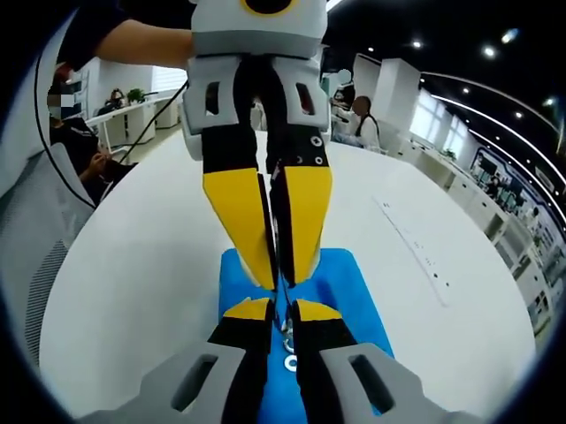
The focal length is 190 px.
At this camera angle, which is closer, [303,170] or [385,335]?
[303,170]

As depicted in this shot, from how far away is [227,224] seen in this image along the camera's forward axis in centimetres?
6.7

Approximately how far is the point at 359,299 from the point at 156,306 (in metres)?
0.194

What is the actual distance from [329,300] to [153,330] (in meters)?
0.182

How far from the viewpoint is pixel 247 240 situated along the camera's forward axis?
0.223ft

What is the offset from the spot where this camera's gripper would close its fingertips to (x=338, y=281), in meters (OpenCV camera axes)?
(0.051, 0.005, 0.053)

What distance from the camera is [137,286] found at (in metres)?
0.145

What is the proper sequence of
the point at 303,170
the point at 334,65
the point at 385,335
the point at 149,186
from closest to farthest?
1. the point at 303,170
2. the point at 385,335
3. the point at 149,186
4. the point at 334,65

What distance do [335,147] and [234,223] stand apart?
0.719 metres

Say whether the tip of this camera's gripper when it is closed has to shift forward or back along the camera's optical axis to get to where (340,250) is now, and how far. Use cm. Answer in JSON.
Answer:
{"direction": "forward", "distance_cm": 4.8}

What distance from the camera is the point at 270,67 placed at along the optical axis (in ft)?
0.271

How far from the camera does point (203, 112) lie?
6.8cm

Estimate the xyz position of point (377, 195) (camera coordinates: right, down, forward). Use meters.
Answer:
(0.225, -0.050, 0.415)

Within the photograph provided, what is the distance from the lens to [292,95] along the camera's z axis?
0.081 metres

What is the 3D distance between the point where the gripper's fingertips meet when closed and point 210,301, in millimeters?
87

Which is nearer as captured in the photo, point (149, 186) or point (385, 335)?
point (385, 335)

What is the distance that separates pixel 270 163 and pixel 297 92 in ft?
0.138

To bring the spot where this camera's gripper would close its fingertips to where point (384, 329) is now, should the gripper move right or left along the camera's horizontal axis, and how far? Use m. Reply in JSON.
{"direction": "right", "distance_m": 0.074}

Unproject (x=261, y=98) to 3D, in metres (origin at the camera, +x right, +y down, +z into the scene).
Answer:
(-0.014, -0.073, 0.099)

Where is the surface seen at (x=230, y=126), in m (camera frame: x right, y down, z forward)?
(-0.023, -0.038, 0.070)

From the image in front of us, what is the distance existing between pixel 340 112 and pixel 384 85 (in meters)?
2.457

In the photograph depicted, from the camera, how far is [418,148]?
2335 millimetres

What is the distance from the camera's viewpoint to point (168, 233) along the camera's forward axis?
214 mm

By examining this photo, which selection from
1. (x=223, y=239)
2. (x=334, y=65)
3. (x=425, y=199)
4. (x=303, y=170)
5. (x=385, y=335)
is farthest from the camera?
(x=334, y=65)

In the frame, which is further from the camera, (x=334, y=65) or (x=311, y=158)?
(x=334, y=65)

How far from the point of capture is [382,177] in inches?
20.93

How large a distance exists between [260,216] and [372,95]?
516.8cm
